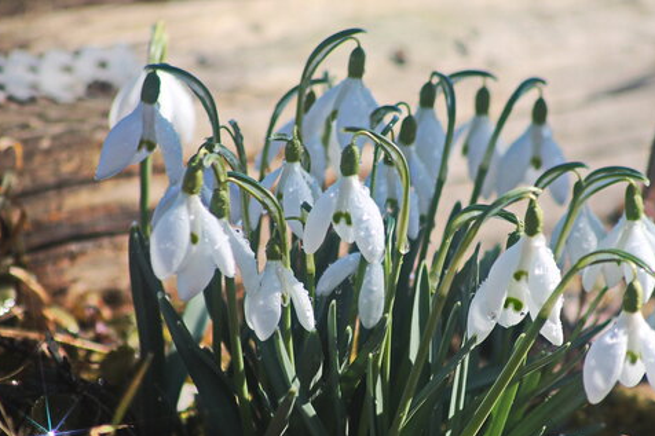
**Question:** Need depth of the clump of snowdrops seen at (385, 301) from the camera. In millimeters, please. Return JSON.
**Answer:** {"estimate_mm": 365}

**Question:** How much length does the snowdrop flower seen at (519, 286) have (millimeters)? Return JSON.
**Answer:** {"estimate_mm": 34}

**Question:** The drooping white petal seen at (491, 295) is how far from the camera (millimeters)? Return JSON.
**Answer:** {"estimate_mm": 330}

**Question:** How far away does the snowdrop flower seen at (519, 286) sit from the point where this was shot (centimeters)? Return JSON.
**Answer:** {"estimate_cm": 33.0}

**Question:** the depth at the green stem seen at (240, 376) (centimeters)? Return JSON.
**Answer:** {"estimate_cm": 36.1}

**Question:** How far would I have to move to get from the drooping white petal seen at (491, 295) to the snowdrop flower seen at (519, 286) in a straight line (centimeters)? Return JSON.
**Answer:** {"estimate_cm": 0.7}

